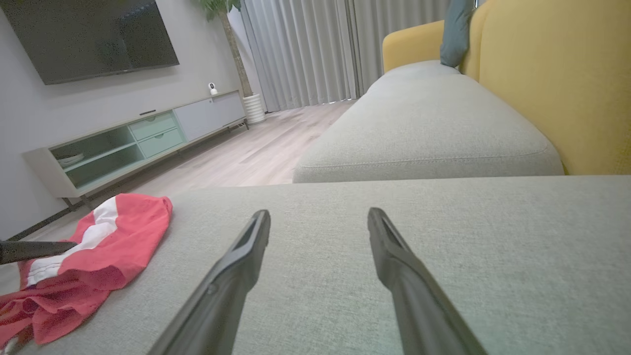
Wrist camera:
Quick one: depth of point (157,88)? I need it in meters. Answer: I'd estimate 2.397 m.
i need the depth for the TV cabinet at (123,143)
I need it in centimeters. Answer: Depth: 195.6 cm.
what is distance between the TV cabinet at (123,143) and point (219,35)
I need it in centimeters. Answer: roughly 203.1 cm
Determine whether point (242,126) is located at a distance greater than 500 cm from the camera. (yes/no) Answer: no
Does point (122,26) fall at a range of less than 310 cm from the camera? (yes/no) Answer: yes
